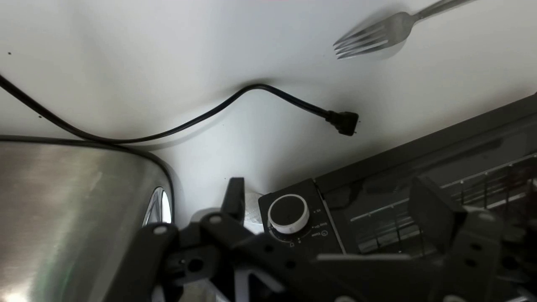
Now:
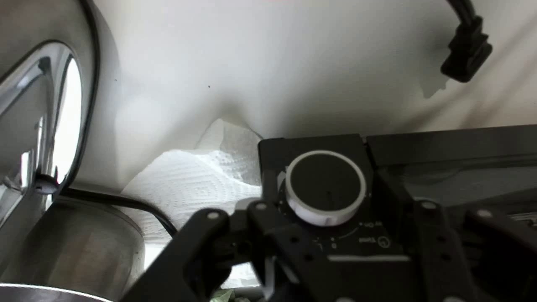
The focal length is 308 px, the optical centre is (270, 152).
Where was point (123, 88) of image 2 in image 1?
[185, 193]
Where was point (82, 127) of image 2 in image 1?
[172, 218]
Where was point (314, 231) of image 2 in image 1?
[288, 236]
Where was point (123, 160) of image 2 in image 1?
hidden
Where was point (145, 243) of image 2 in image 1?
hidden
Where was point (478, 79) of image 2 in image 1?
[371, 125]
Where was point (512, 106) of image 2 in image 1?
[406, 130]
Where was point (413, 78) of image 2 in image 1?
[331, 138]
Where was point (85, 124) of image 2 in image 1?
[173, 216]
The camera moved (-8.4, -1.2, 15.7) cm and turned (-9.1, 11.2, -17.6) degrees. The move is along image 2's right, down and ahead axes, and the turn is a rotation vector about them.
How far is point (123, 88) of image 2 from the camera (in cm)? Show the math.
Same point in image 1: (185, 193)
Lens distortion: small
Corrected for the turn = (185, 193) rotated by (9.1, -11.2, 17.6) degrees = (115, 106)
Disparity in y = 106 - 88 = 18 px
Pixels from centre = 106 - 152 = -46 px
Depth = (focal length * move down - pixels from centre * move ahead) / disparity = (308 * (-1.2) - (-46) * 15.7) / 18 = (-369.6 - (-722.2)) / 18 = 352.6 / 18 = 19.6 cm
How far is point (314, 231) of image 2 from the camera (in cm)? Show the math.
Same point in image 1: (288, 236)
Lens distortion: small
Corrected for the turn = (288, 236) rotated by (9.1, -11.2, 17.6) degrees = (210, 179)
Disparity in x = 210 - 314 = -104 px
Pixels from centre = 210 - 270 = -60 px
Depth = (focal length * move right - pixels from centre * move ahead) / disparity = (308 * (-8.4) - (-60) * 15.7) / (-104) = (-2587.2 - (-942)) / (-104) = -1645.2 / (-104) = 15.8 cm
